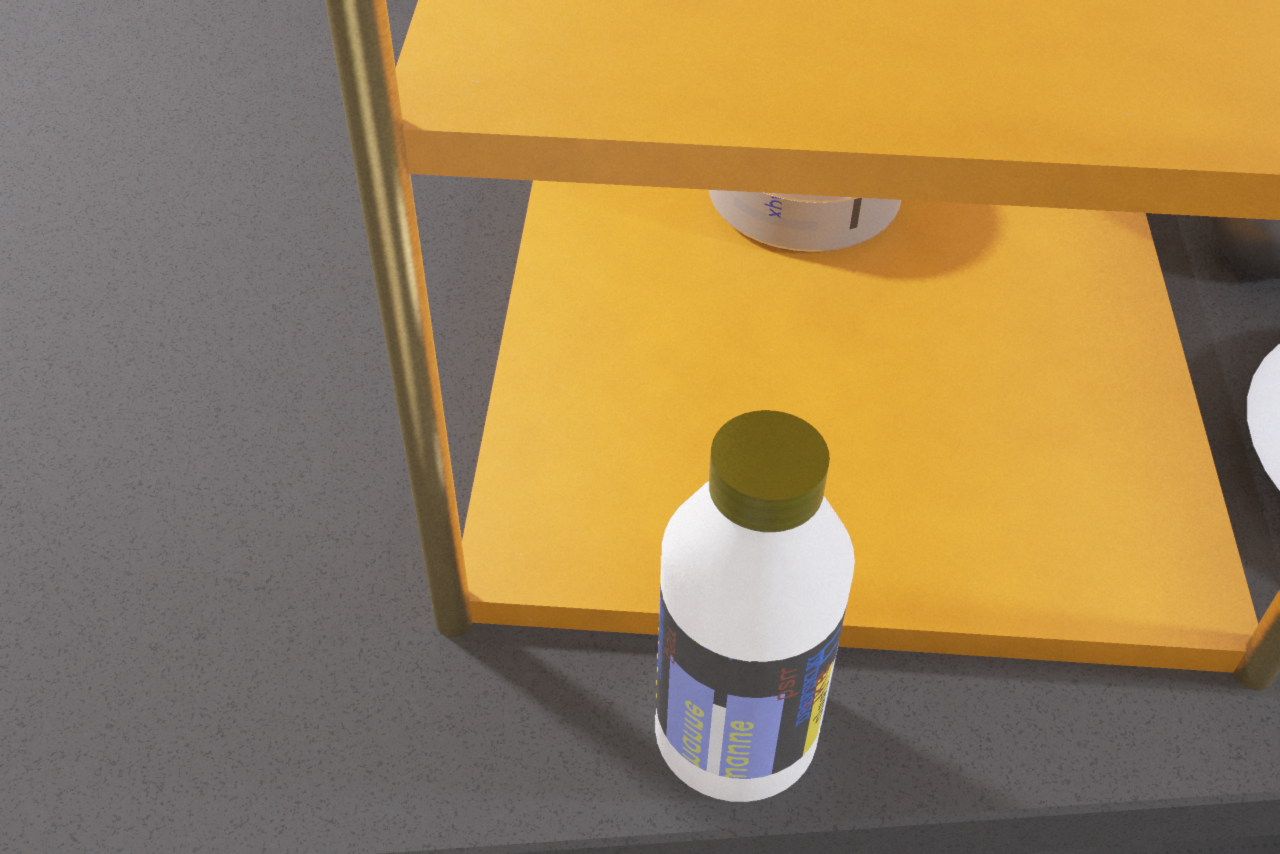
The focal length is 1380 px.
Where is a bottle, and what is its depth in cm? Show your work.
Location: (751, 611)
Edges: (660, 601), (845, 610)
Size in pixels = √((845 − 660)² + (610 − 601)²) = 185 px
Actual size ≈ 5.0 cm
Depth = focal length × actual size ÷ size in pixels = 1380 × 5.0 ÷ 185 = 37.3 cm
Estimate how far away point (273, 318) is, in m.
0.573
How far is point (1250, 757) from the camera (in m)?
0.442
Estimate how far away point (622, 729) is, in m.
0.447
